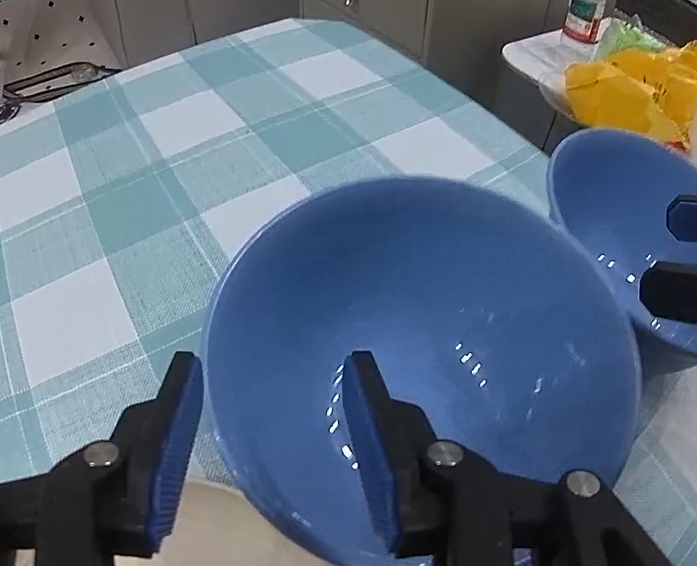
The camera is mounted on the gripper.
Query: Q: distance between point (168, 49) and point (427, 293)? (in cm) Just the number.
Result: 111.8
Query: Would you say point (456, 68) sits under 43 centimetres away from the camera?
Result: no
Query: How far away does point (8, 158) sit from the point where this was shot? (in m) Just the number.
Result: 0.345
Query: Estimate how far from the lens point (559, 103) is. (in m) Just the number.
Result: 0.597
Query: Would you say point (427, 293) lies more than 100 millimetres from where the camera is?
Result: yes
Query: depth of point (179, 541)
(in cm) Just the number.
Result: 18.1
